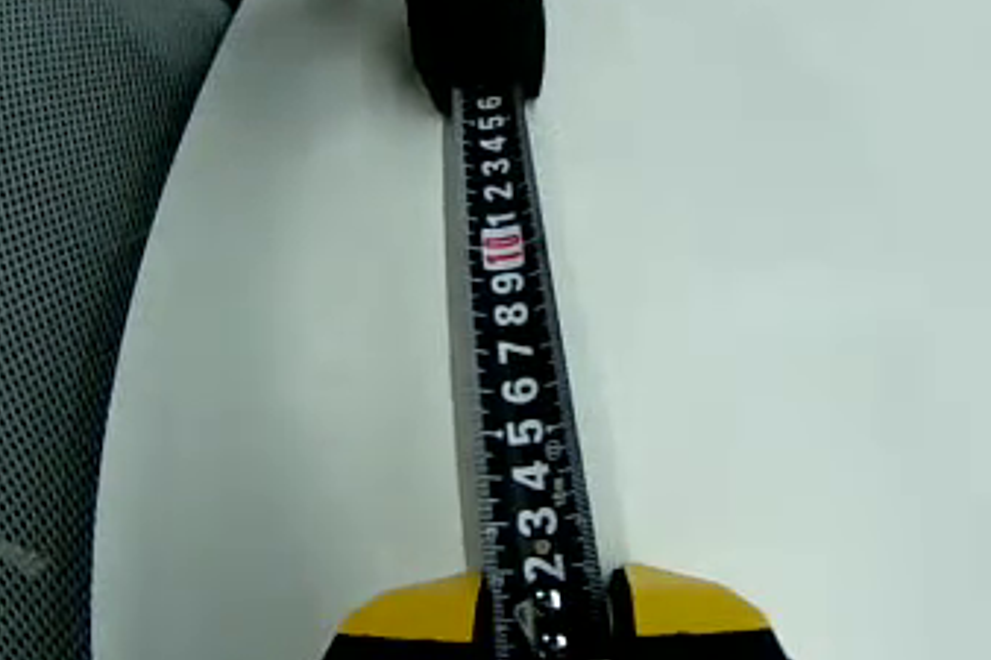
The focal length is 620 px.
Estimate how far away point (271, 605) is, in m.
0.122
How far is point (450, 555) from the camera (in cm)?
13.0
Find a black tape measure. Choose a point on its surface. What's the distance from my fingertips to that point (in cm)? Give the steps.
Where the fingertips would meet: at (578, 564), depth ≈ 12.5 cm
Black tape measure: at (543, 576), depth ≈ 11.1 cm
Ahead = object depth − fingertip depth = 11.1 − 12.5 = -1.4 cm
Right of the fingertips ≈ -0.7 cm
Down from the fingertips ≈ -0.4 cm
Total distance = √(ahead² + right² + down²) = √((-1.4)² + (-0.7)² + (-0.4)²) = 1.6 cm
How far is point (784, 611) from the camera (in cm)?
11.9
